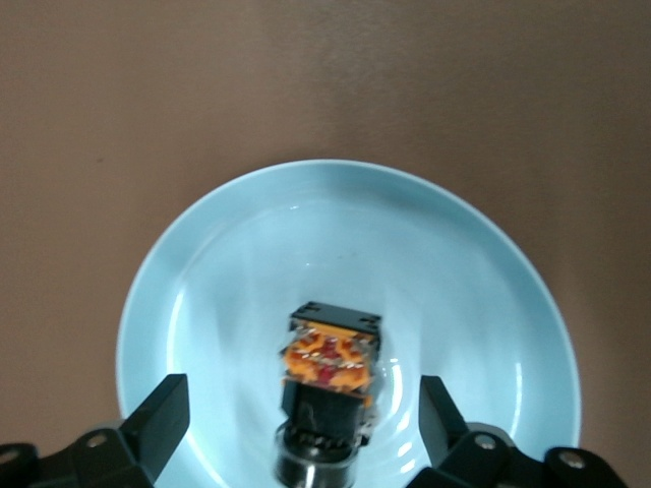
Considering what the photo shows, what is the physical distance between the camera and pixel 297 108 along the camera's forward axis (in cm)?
17.0

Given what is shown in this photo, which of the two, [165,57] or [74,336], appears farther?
[74,336]

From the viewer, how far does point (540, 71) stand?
15.0 centimetres

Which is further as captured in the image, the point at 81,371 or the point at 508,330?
the point at 81,371

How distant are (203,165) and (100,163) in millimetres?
56

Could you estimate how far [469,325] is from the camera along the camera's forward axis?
158 millimetres

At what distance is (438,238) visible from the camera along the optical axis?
0.15 m

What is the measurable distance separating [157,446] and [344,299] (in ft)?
0.28

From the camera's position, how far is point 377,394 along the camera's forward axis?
0.551 ft

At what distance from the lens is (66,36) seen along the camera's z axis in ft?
0.62

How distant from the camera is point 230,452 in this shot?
0.594ft

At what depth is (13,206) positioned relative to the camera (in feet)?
0.67

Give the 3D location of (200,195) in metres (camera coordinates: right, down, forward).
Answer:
(-0.059, -0.024, 0.183)

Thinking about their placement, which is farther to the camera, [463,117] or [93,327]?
[93,327]

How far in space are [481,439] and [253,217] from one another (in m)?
0.12

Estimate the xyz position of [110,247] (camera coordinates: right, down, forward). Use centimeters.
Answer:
(-10.8, 0.0, 19.4)

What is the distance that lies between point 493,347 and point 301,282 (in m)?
0.08

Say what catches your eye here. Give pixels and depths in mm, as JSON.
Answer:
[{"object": "pale blue plate", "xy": [203, 264], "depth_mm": 175}, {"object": "orange switch", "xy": [328, 371], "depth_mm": 145}]
